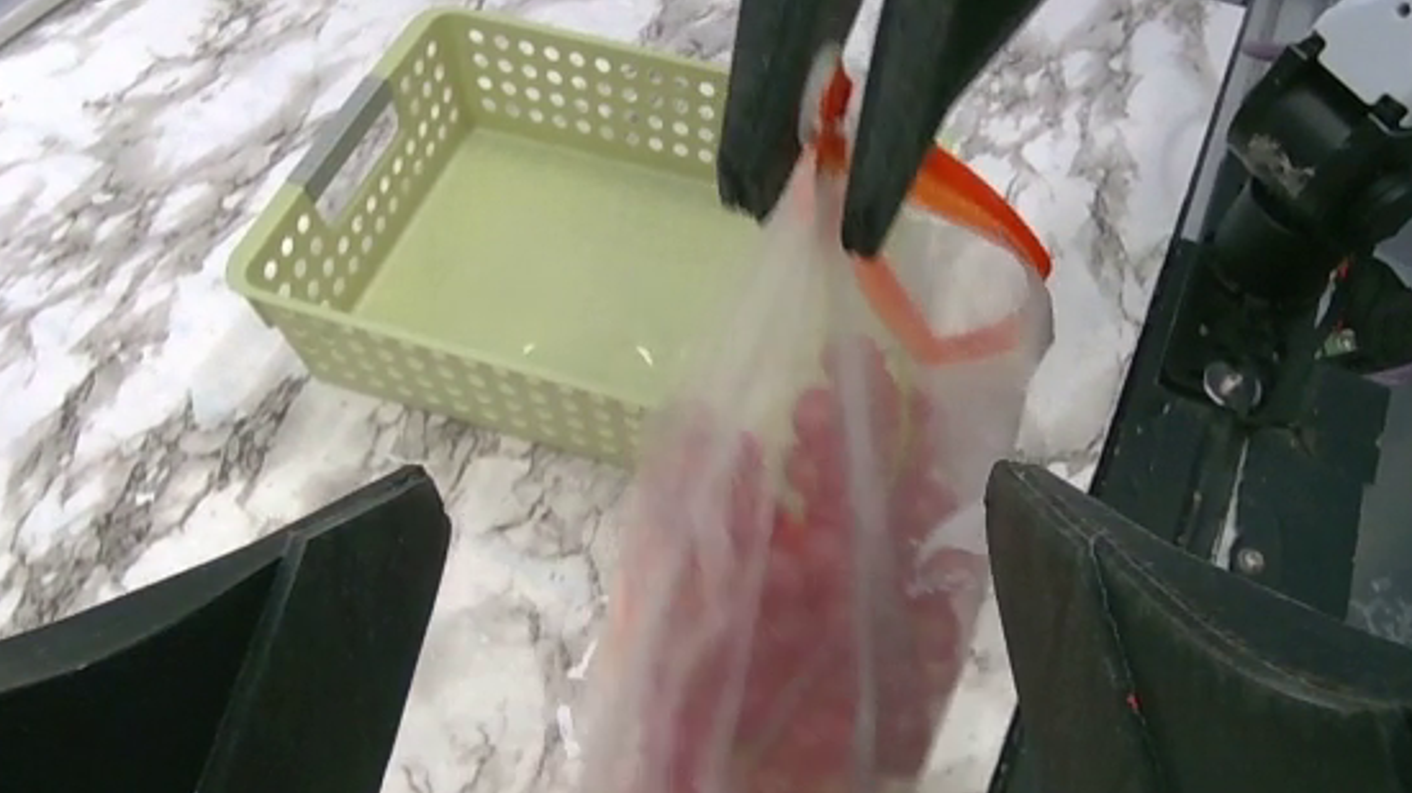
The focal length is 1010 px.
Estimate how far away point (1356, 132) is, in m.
0.44
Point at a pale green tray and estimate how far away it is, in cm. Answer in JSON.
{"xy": [504, 245], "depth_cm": 55.6}
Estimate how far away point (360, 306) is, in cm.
52.7
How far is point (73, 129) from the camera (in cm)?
59.1
